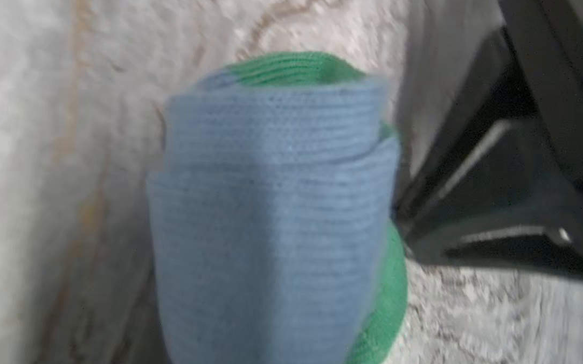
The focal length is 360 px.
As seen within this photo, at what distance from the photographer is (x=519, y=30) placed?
0.333ft

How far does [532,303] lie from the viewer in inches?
11.99

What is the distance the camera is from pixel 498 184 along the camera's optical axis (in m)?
0.100

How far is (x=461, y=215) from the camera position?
115 millimetres

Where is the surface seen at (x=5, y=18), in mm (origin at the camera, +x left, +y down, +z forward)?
(56, -30, 62)

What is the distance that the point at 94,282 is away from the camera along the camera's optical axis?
8.1cm

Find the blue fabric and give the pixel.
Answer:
[269,245]

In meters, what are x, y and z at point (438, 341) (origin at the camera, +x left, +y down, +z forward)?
(-0.073, 0.074, 0.204)

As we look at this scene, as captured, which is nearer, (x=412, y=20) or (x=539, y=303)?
(x=412, y=20)

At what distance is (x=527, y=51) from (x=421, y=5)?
80mm

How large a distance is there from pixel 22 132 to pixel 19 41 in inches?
0.68

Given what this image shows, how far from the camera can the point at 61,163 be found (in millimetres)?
73

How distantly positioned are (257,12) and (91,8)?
0.047m

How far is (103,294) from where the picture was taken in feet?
0.272

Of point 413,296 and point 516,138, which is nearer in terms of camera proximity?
point 516,138

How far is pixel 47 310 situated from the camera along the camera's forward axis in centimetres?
7.5

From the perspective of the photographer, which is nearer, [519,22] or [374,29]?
[519,22]

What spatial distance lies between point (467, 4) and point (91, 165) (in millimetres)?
199
